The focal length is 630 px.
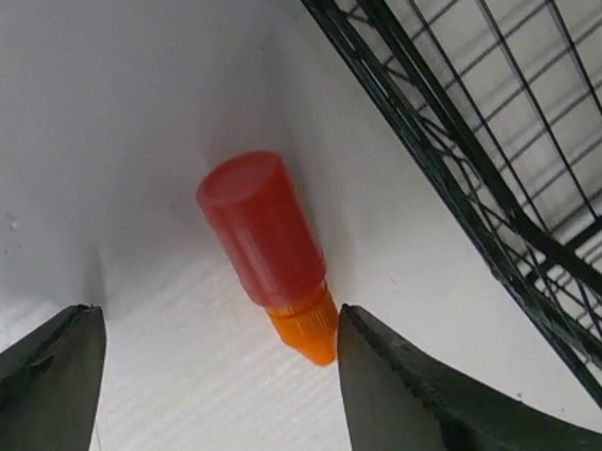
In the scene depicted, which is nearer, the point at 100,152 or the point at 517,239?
the point at 100,152

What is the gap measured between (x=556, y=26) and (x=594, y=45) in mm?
13

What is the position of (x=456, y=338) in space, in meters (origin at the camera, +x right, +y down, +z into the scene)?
(0.046, 0.035, 0.197)

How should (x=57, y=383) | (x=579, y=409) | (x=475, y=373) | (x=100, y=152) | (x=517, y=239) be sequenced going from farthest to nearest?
(x=579, y=409) > (x=475, y=373) > (x=517, y=239) > (x=100, y=152) > (x=57, y=383)

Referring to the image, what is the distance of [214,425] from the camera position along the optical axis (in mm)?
179

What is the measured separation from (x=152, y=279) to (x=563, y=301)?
0.401ft

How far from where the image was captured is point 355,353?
0.413 ft

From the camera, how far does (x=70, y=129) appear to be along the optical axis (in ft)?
0.430

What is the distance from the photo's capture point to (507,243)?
0.600 ft

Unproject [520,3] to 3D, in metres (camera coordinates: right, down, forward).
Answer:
(0.050, -0.052, 0.154)

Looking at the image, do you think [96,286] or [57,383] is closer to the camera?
[57,383]

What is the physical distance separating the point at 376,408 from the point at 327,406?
87 millimetres

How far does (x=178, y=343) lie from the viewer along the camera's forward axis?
163 millimetres

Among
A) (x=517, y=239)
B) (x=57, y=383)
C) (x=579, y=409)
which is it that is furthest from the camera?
(x=579, y=409)

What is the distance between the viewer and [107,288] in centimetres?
14.9

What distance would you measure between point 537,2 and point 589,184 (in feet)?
0.184

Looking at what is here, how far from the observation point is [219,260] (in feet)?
0.515

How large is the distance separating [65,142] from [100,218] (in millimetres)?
20

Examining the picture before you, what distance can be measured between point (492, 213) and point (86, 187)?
0.106 metres

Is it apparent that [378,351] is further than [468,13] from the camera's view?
No

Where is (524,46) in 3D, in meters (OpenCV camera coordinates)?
(0.053, -0.043, 0.160)

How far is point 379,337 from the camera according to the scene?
0.118 metres

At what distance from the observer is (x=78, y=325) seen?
118 millimetres
